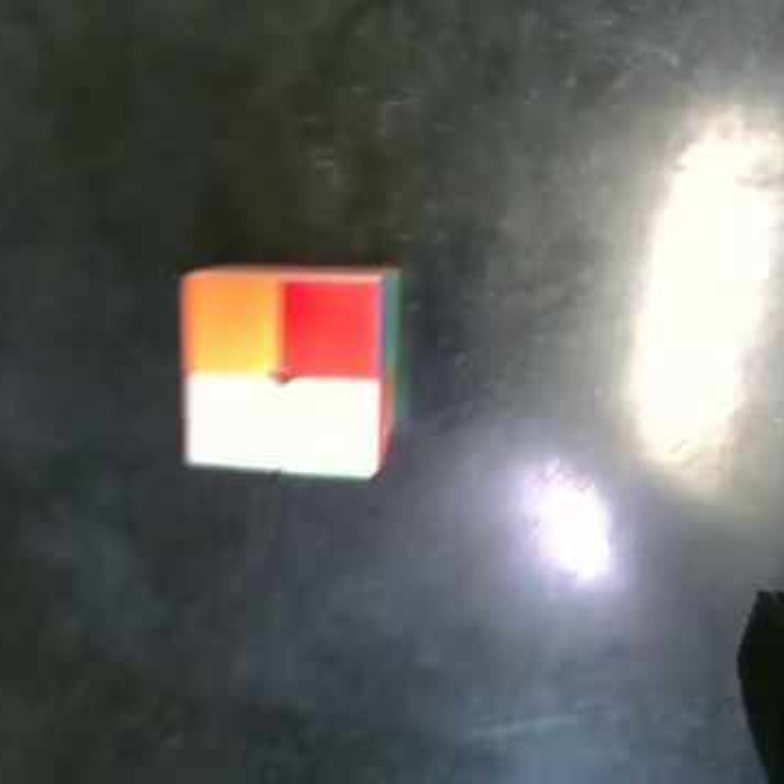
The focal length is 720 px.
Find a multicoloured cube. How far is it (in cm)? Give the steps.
Location: (288, 329)
Endpoints: (286, 472), (290, 269)
Size in pixels = √((290 - 286)² + (472 - 269)²) = 203 px
Actual size ≈ 5.2 cm
Distance from the camera = focal length × actual size / size in pixels = 720 × 5.2 / 203 = 18.4 cm
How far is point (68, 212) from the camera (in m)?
0.239
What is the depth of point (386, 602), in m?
0.246
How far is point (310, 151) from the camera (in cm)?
21.9
